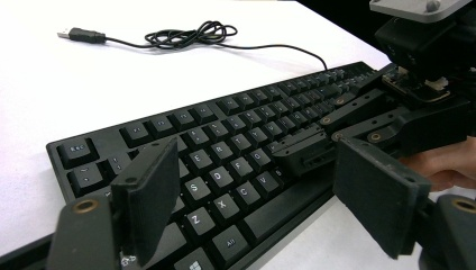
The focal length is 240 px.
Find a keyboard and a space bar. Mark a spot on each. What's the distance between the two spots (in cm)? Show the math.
Keyboard: pixel (245, 203), depth ≈ 16.0 cm
Space bar: pixel (266, 219), depth ≈ 15.7 cm
Difference across the image ≈ 1.7 cm
Depth difference = 16.0 - 15.7 = 0.3 cm
Distance = √(difference across the image² + depth difference²) = √(1.7² + 0.3²) = 1.7 cm
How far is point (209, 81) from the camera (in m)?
0.278
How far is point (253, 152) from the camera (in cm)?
19.0
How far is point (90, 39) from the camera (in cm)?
26.6
